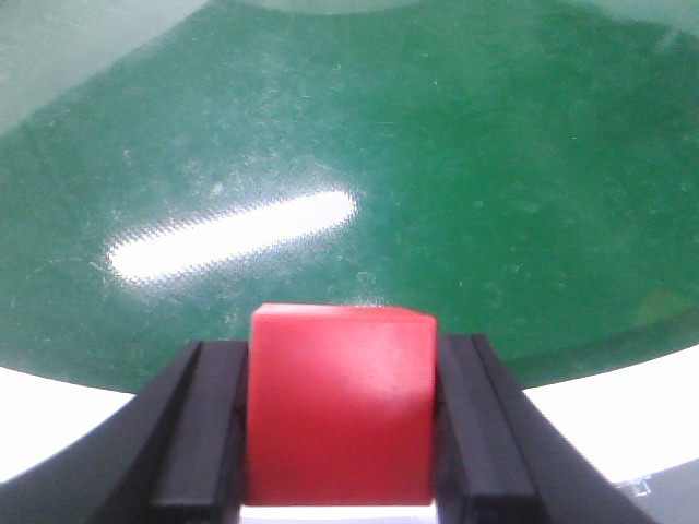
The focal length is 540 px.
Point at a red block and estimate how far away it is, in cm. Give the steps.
Pixel: (341, 390)
Endpoints: (249, 404), (433, 408)
Span in the image = √((433 − 249)² + (408 − 404)²) = 184 px
Actual span ≈ 3.3 cm
Depth = focal length × actual span / span in the image = 540 × 3.3 / 184 = 9.7 cm
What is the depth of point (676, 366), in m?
0.334
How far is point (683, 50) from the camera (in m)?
0.553
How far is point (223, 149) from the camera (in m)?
0.479
